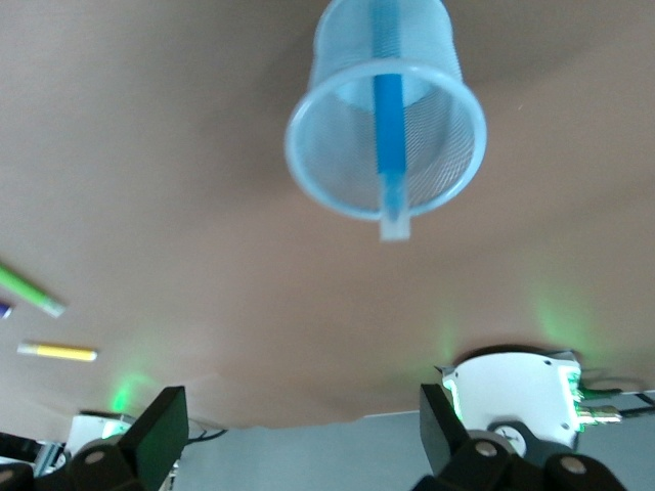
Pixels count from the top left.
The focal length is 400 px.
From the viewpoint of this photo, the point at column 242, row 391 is 78.3 cm away.
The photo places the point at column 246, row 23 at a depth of 23.5 cm.
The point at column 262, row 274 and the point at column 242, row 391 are 43.2 cm apart.
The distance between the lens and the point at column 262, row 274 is 44.8 cm.
